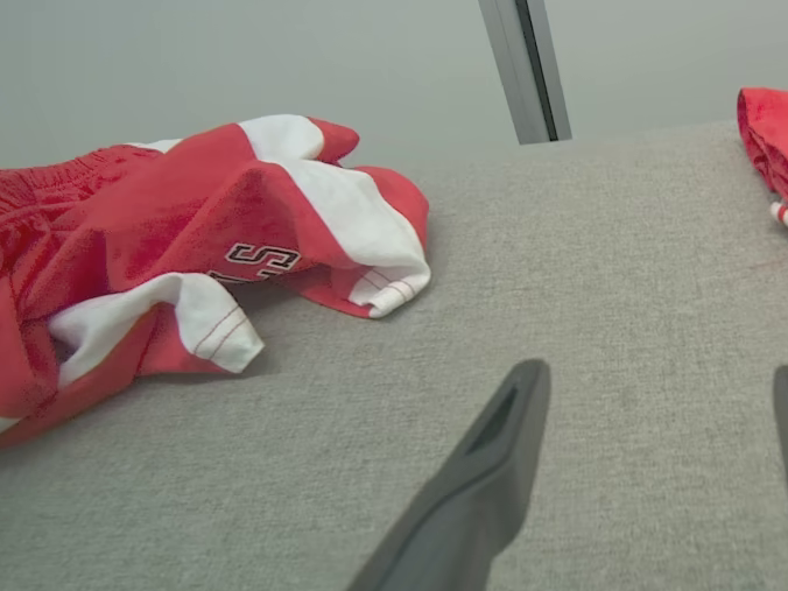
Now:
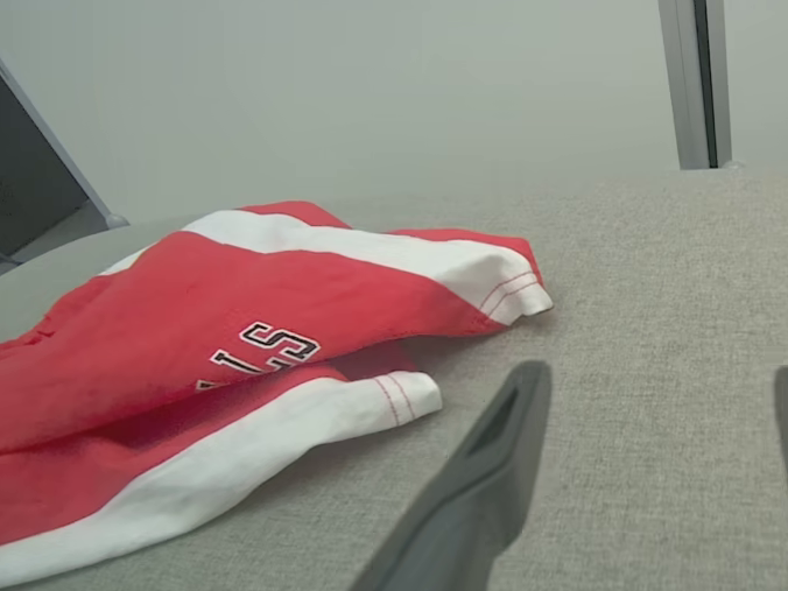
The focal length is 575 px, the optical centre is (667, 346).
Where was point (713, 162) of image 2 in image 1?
[553, 136]
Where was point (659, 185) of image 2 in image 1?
[467, 162]
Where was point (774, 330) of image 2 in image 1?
[547, 284]
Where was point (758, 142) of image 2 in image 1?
[595, 120]
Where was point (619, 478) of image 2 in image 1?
[381, 434]
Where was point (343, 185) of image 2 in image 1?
hidden
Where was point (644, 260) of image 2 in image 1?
[435, 233]
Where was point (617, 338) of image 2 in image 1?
[397, 308]
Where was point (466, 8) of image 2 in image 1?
out of view
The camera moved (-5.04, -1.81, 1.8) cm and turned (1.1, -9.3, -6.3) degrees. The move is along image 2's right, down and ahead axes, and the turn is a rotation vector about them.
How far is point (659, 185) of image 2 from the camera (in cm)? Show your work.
In image 1: (467, 162)
Lens distortion: small
With the camera's turn undone = (467, 162) rotated by (-1.1, 9.3, 6.3) degrees = (587, 166)
Shift in x = 587 − 659 = -72 px
Pixels from centre = 587 − 667 = -80 px
Depth = (focal length × move right − pixels from centre × move ahead) ÷ shift = (575 × (-5.04) − (-80) × 1.8) ÷ (-72) = (-2898 − (-144)) ÷ (-72) = -2754 ÷ (-72) = 38.2 cm
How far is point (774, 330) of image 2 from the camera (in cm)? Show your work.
In image 1: (547, 284)
Lens distortion: small
With the camera's turn undone = (547, 284) rotated by (-1.1, 9.3, 6.3) degrees = (649, 289)
Shift in x = 649 − 774 = -125 px
Pixels from centre = 649 − 667 = -18 px
Depth = (focal length × move right − pixels from centre × move ahead) ÷ shift = (575 × (-5.04) − (-18) × 1.8) ÷ (-125) = (-2898 − (-32.4)) ÷ (-125) = -2865.6 ÷ (-125) = 22.9 cm
